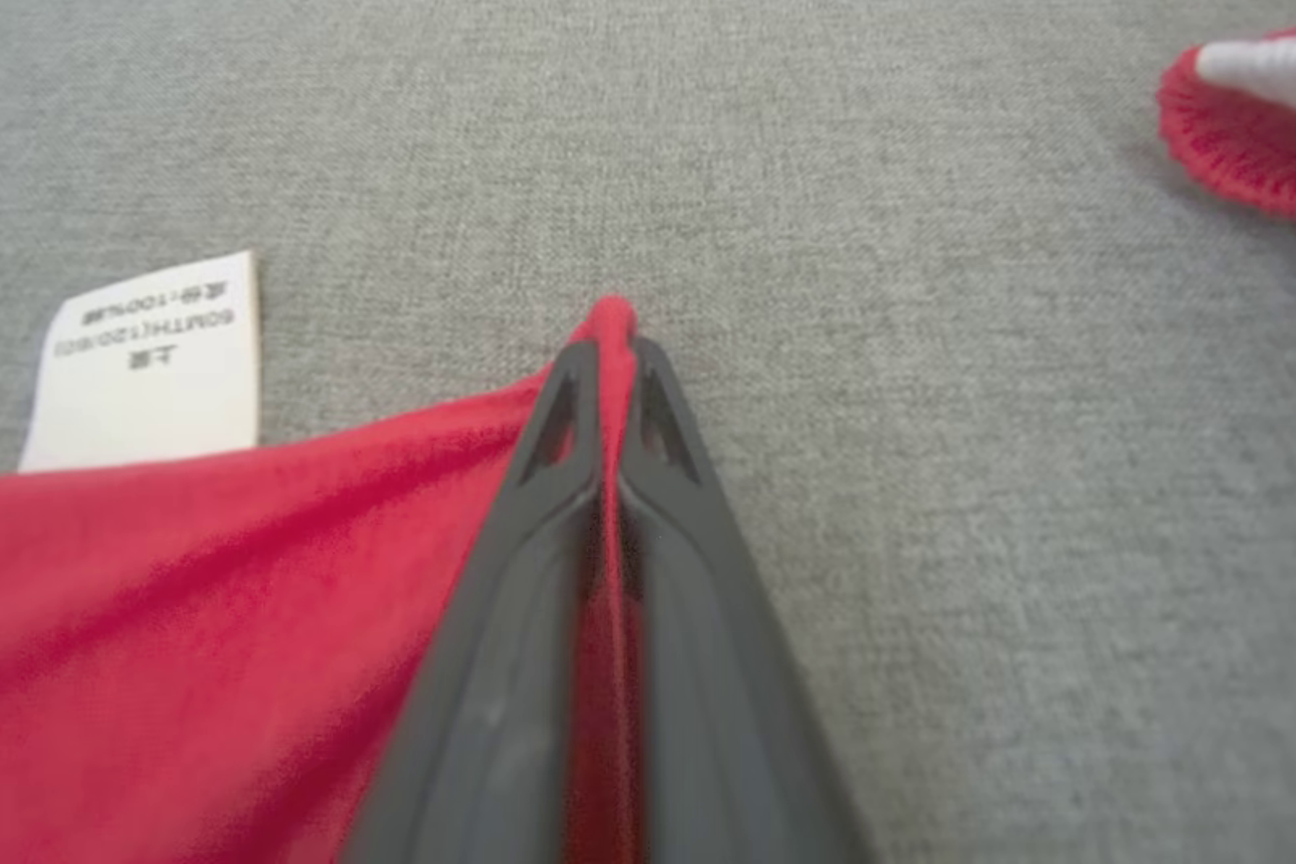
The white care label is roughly 3.0cm across.
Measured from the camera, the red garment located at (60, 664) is 8.6cm away.
